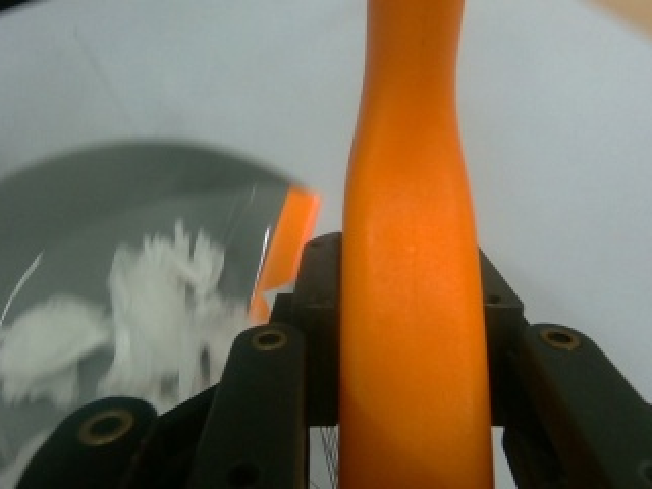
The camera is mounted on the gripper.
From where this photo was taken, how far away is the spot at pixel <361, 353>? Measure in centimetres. 7.2cm
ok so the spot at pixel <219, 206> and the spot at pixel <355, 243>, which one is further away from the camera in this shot The spot at pixel <219, 206>
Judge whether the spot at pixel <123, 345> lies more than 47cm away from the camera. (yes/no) No
